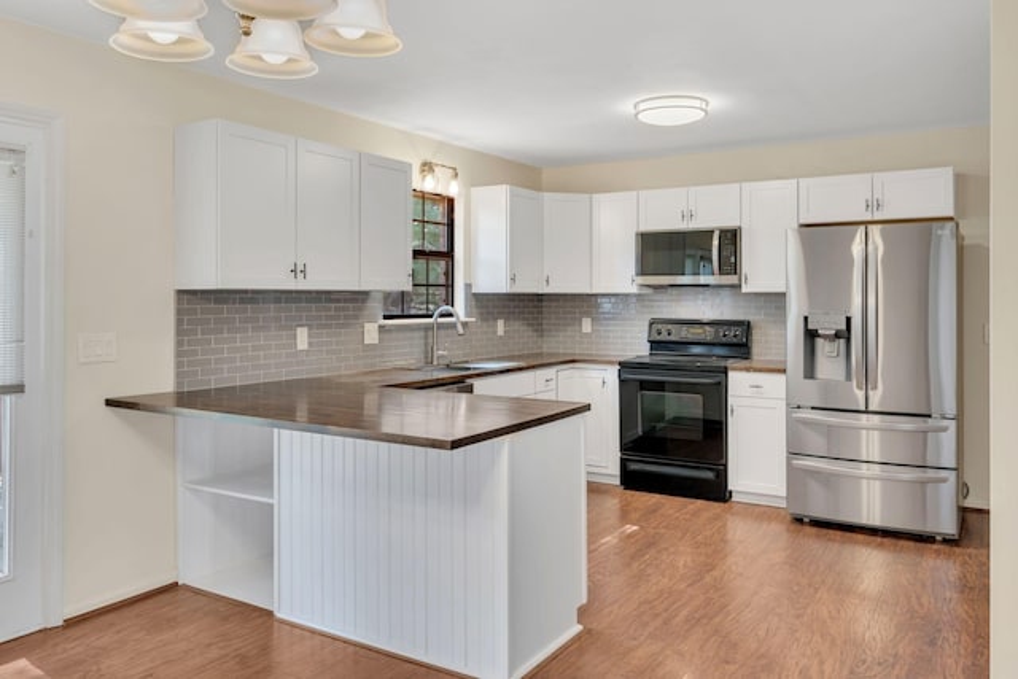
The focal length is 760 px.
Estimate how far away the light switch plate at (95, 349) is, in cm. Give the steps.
Edge pixels: (77, 347), (117, 347)
Actual span ≈ 15.8 cm
Apparent span = 117 - 77 = 40 px
Depth = focal length · actual span / apparent span = 760 · 15.8 / 40 = 300.2 cm
